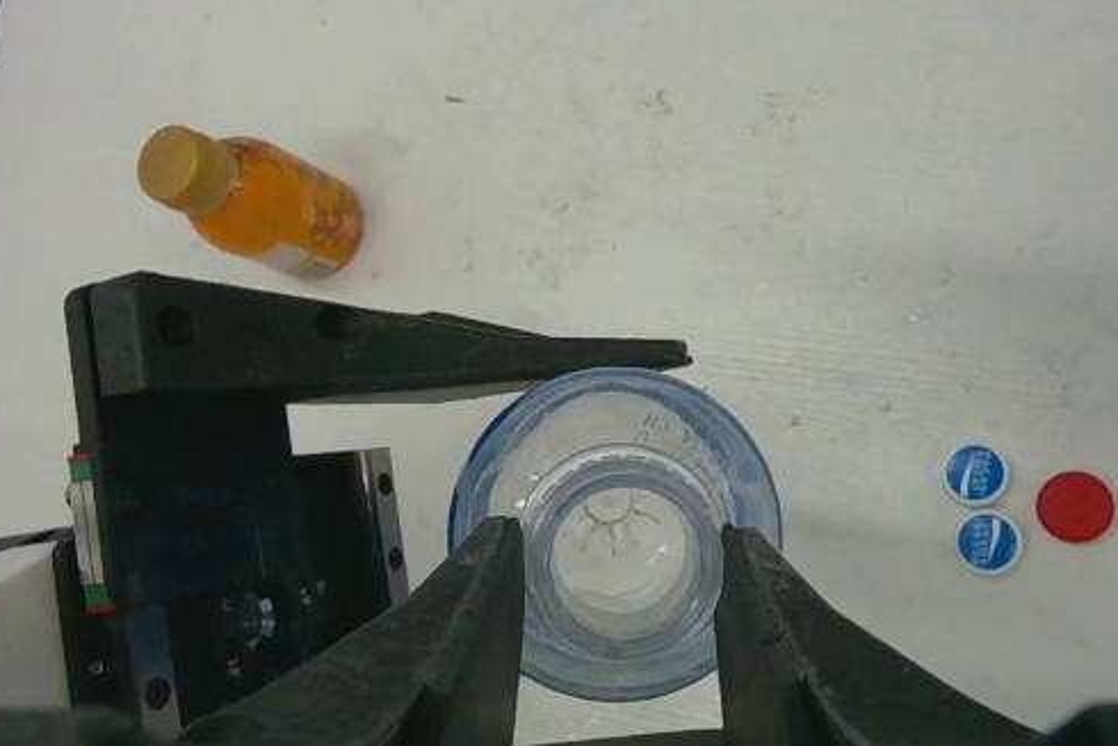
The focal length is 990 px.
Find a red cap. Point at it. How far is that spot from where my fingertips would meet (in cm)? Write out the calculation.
Where the fingertips would meet: at (618, 535), depth ≈ 14.9 cm
Red cap: at (1071, 500), depth ≈ 43.6 cm
Forward = object depth - fingertip depth = 43.6 - 14.9 = 28.7 cm
Right of the fingertips ≈ 19.4 cm
Down from the fingertips ≈ 2.0 cm
Straight-line distance = √(forward² + right² + down²) = √(28.7² + 19.4² + 2.0²) = 34.7 cm
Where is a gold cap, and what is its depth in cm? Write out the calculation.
Pixel: (185, 169)
Edge pixels: (142, 148), (226, 190)
Span in pixels = √((226 - 142)² + (190 - 148)²) = 94 px
Physical span ≈ 4.5 cm
Distance from the camera = focal length · physical span / span in pixels = 990 · 4.5 / 94 = 47.4 cm
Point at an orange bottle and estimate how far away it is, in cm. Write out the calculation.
Pixel: (265, 204)
Edge pixels: (140, 161), (361, 235)
Span in pixels = √((361 - 140)² + (235 - 161)²) = 233 px
Physical span ≈ 12.4 cm
Distance from the camera = focal length · physical span / span in pixels = 990 · 12.4 / 233 = 52.7 cm
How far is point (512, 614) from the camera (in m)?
0.132
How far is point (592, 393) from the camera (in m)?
0.175
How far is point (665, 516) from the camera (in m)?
0.167
